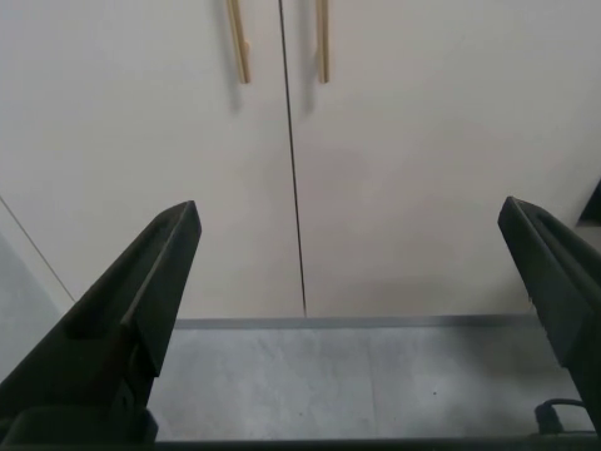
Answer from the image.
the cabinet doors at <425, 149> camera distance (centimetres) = 48.2
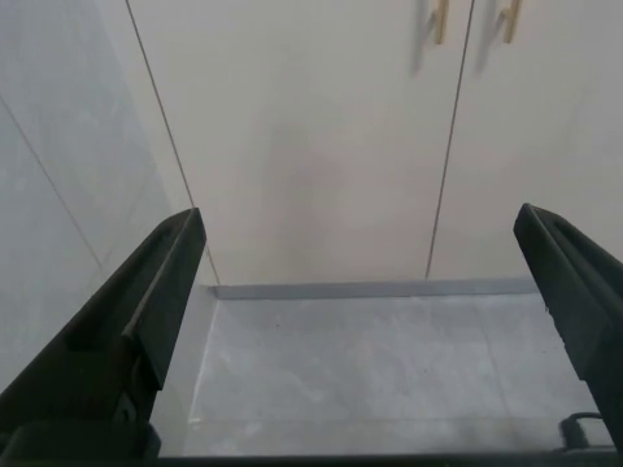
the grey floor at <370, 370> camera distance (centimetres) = 78.7
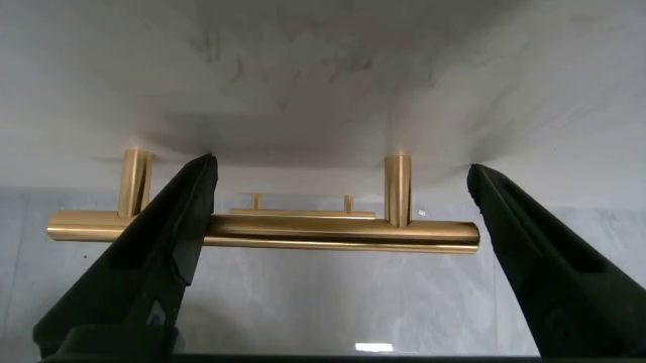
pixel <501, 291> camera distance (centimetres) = 50.5
